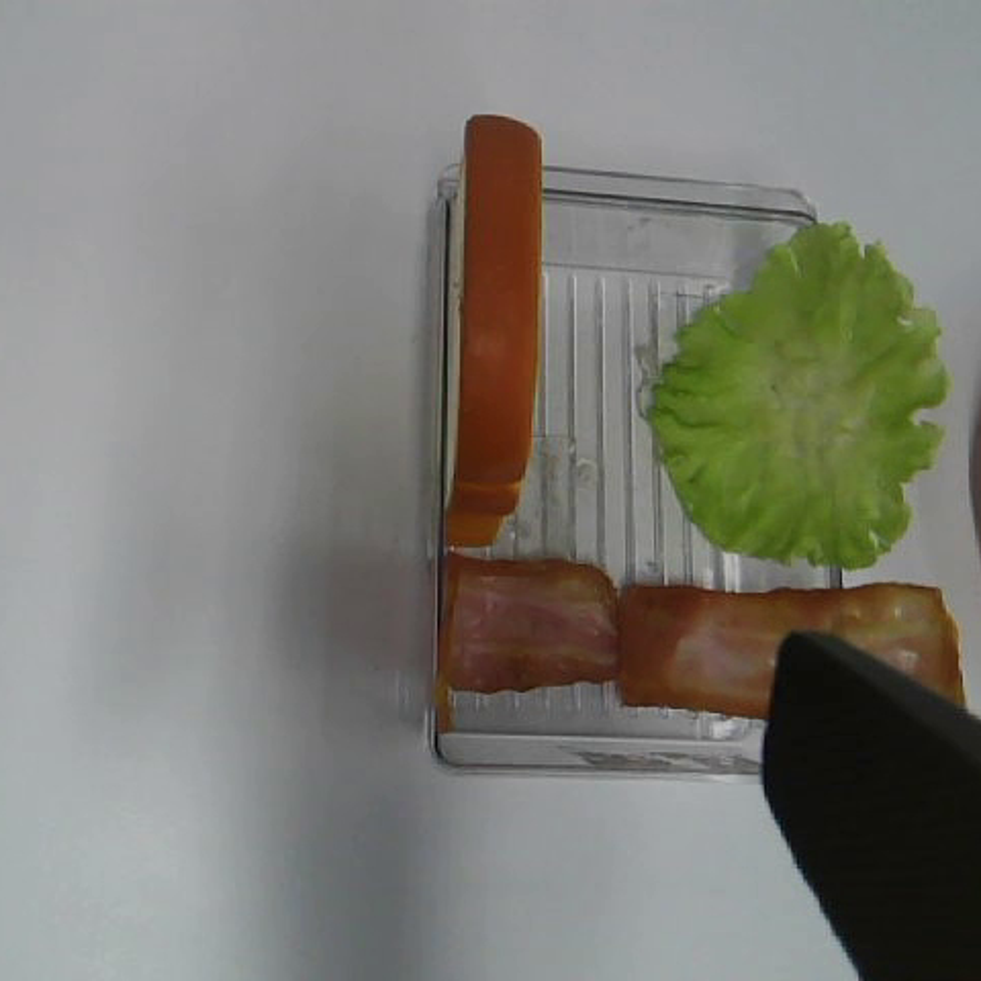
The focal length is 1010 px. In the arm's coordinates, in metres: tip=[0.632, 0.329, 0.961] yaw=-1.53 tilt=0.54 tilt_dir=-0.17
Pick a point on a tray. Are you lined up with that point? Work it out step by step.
Tray: at (640, 250)
Spot straight below the gripper: (262, 647)
Offset right in the image ≈ 0.138 m
Offset up in the image ≈ 0.148 m
Image right, in the arm's axes = (cos(yaw), sin(yaw)) = (cos(-1.53), sin(-1.53)) = (0.041, -0.999)
Image up, in the arm's axes = (-sin(yaw), cos(yaw)) = (0.999, 0.041)
Move = offset right × image right + offset up × image up = 0.138 × (0.041, -0.999) + 0.148 × (0.999, 0.041) = (0.154, -0.132) m
Target = tip + move = (0.632, 0.329) + (0.154, -0.132) = (0.786, 0.197) m
Length of the move = √(0.154² + (-0.132)²) = 0.203 m
Lined up (within 0.02 m)? 0.203 ≥ 0.02, so no
